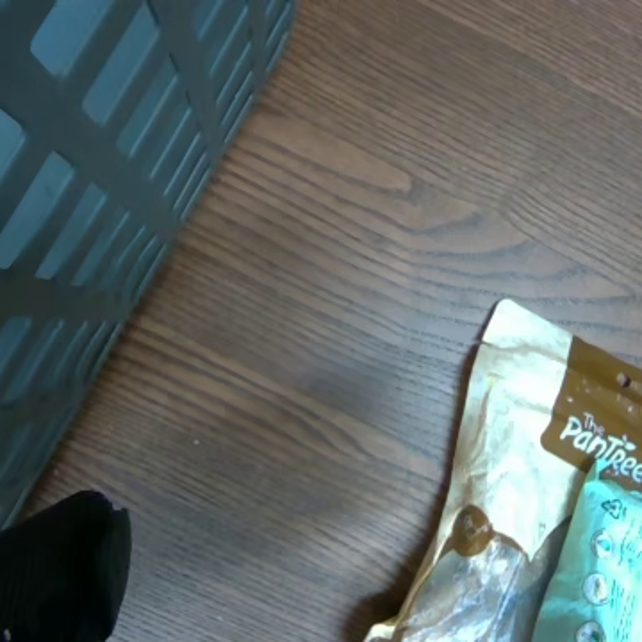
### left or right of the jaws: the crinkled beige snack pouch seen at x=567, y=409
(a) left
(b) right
(b)

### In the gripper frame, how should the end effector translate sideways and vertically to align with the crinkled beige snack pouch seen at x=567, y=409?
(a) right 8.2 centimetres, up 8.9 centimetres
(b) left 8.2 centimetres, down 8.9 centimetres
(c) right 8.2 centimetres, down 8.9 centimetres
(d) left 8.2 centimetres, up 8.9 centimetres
(c)

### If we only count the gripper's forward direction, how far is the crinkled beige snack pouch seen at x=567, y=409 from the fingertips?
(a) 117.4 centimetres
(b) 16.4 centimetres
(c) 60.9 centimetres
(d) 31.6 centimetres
(b)

